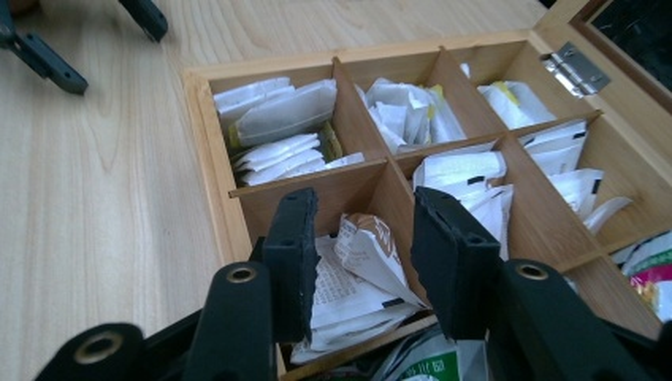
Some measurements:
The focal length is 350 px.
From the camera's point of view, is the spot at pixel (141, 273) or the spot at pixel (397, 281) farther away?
the spot at pixel (141, 273)

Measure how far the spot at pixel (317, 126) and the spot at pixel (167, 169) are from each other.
4.1 inches

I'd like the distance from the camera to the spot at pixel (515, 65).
9.4 inches

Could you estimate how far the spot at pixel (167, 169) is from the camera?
8.8 inches

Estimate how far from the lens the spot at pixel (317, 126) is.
7.9 inches

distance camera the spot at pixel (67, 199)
8.1 inches

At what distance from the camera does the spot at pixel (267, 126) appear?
7.2 inches

